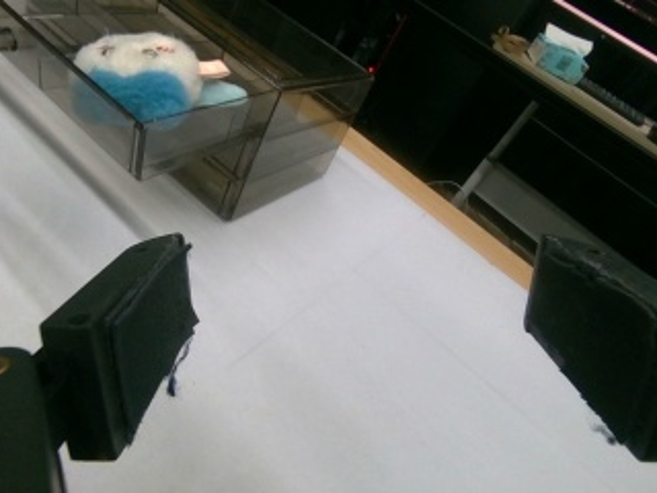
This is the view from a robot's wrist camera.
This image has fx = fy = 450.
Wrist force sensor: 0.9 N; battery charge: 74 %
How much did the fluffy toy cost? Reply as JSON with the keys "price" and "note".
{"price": null, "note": "The price can't be told from the photo."}

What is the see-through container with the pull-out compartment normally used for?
Storing small items

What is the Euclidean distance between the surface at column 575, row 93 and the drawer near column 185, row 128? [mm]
1176 millimetres.

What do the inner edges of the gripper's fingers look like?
They look ragged and frayed, with loose bits hanging off.

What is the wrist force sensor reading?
0.9 N

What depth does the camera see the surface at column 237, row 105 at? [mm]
242 millimetres.

